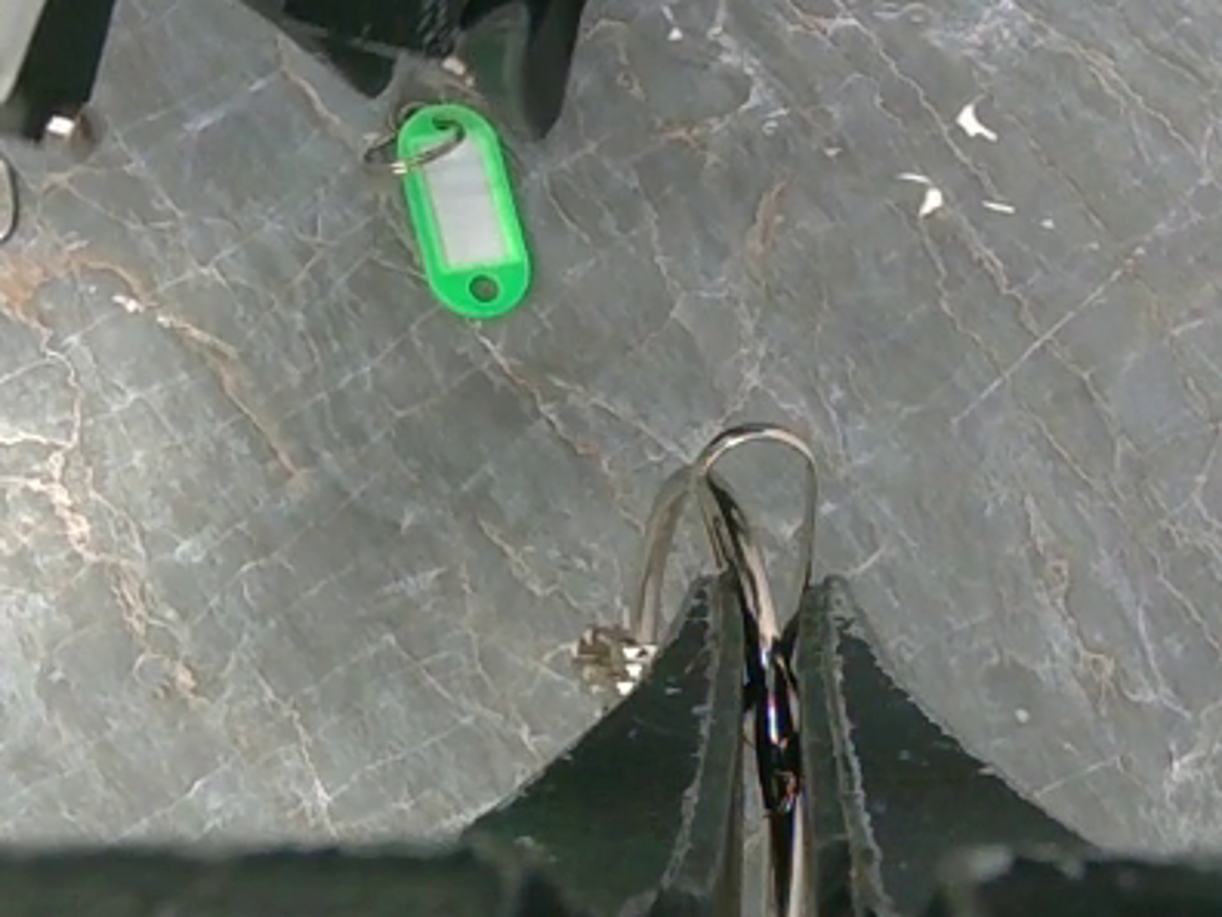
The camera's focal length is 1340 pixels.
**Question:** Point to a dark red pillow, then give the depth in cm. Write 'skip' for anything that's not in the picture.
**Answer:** skip

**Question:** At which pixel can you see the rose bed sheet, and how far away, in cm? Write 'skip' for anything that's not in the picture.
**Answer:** skip

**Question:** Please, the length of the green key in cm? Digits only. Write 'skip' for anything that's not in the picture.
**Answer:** 4.9

